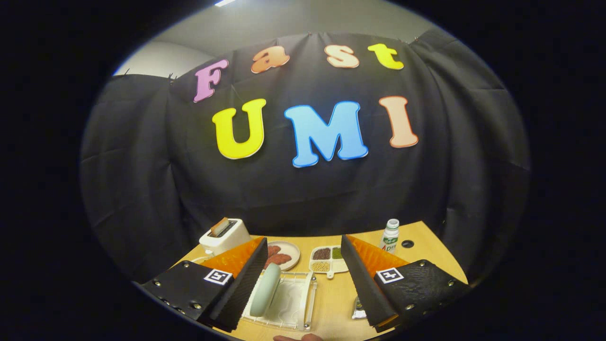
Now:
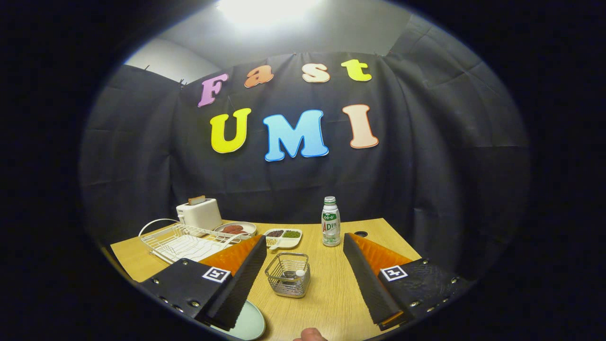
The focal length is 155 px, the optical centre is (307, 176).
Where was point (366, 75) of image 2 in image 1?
[398, 62]
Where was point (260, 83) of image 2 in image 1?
[272, 67]
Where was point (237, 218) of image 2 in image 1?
[265, 234]
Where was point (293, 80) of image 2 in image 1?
[314, 64]
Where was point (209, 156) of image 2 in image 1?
[219, 163]
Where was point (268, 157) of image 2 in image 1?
[297, 162]
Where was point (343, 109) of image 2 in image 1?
[380, 101]
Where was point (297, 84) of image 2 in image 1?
[320, 69]
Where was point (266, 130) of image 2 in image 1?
[290, 126]
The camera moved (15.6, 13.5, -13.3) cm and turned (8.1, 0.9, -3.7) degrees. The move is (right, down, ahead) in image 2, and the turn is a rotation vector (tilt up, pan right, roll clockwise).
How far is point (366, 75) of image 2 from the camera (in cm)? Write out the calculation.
Same point in image 1: (398, 62)
Lens distortion: too large to triangulate
Depth ~ 75.4 cm
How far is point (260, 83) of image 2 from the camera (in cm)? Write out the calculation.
Same point in image 1: (272, 67)
Lens distortion: too large to triangulate
Depth ~ 79.1 cm
